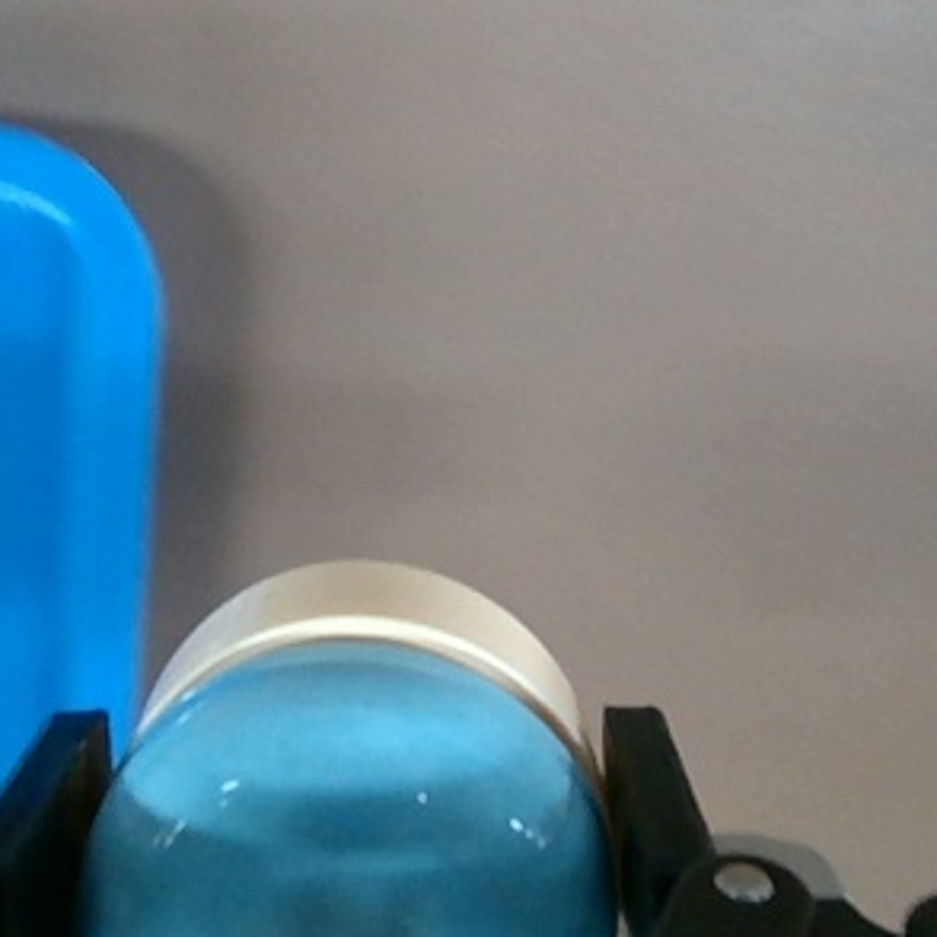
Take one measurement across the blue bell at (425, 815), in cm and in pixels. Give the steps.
Real span ≈ 5.5 cm
Endpoints: (100, 815), (603, 815)
Apparent span = 603 - 100 = 503 px
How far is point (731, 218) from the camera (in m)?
0.294
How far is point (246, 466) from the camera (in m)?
0.308
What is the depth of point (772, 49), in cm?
28.5
